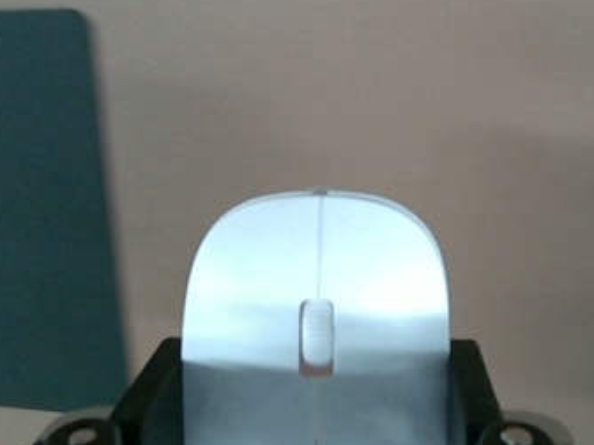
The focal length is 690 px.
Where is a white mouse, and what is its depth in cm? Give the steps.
Pixel: (317, 297)
Edge pixels: (184, 371), (446, 371)
Apparent span = 446 - 184 = 262 px
Real span ≈ 5.6 cm
Distance from the camera = focal length × real span / apparent span = 690 × 5.6 / 262 = 14.7 cm
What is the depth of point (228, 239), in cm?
14.6
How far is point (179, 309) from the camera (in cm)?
33.2
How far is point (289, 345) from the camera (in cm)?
14.4
